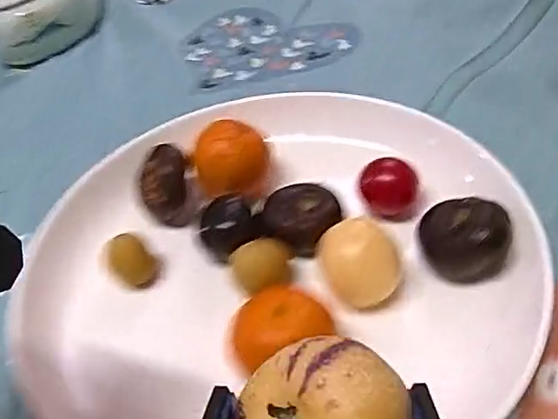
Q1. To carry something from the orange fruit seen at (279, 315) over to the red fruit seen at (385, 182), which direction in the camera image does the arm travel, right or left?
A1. right

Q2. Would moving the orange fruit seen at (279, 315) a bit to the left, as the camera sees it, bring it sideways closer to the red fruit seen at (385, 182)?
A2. no

